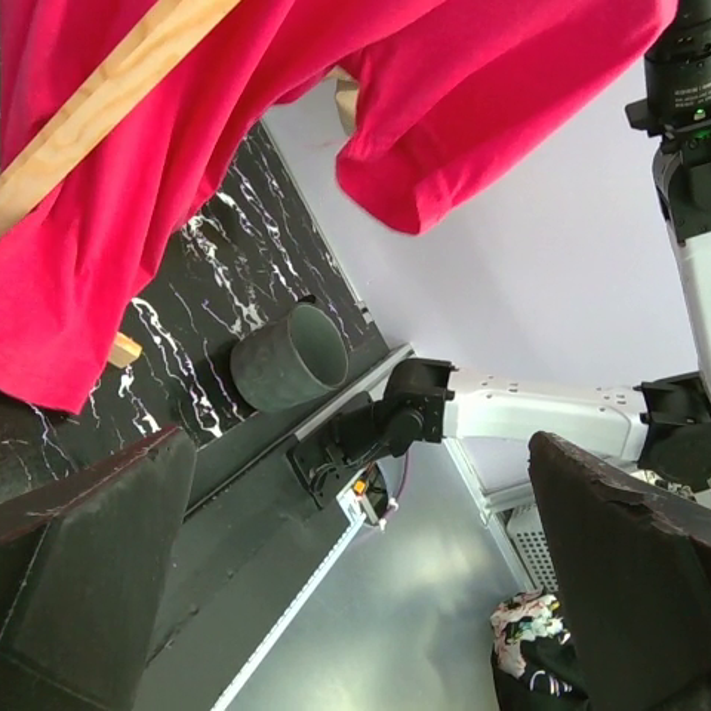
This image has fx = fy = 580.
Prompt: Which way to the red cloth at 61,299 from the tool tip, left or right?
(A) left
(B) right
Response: (A)

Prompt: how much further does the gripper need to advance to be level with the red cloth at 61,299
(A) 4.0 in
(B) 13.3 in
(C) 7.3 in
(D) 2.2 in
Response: (C)

